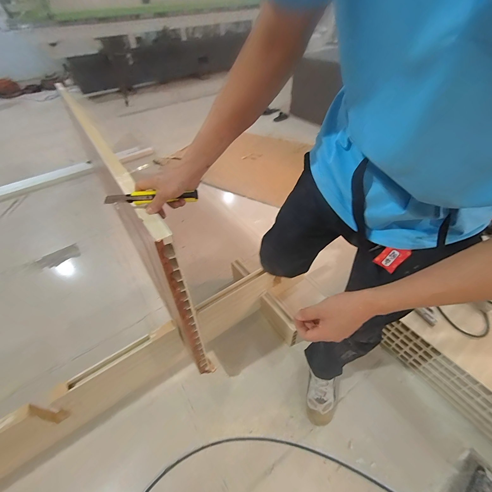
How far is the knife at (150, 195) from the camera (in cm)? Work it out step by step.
Edge pixels: (104, 199), (197, 195)
Physical size across the view: about 20.8 cm
Size in the image = sqrt((197 - 104)^2 + (199 - 195)^2) = 93 px
Focal length: about 250 px
Depth = focal length * physical size / size in the image = 250 * 20.8 / 93 = 55.9 cm
